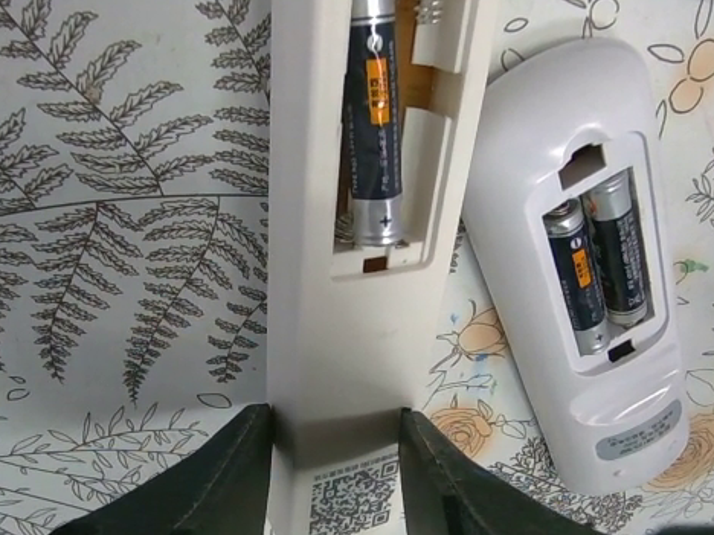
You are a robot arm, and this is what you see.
[request] Estimate the distance from the camera to the slim remote at (322,339).
[reply] 0.125 metres
[request] Quick check: width of the rounded remote at (635,407)?
[reply] 0.045 metres
[request] Not the pixel distance, the real one: how far is the rounded remote at (635,407) from the slim remote at (322,339)?
[reply] 0.097 metres
